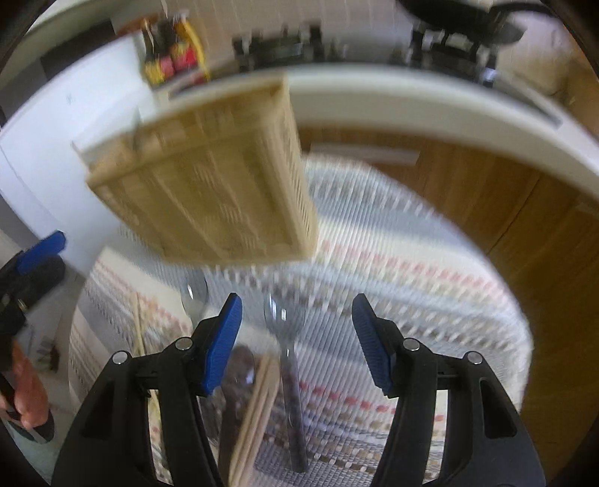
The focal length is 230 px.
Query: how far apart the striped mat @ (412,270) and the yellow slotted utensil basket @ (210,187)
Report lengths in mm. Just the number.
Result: 178
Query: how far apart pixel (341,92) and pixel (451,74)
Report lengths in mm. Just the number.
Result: 210
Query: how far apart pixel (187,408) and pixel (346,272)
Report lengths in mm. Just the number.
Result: 175
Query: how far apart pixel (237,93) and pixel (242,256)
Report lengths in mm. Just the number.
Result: 143
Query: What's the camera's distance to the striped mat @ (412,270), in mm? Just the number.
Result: 189
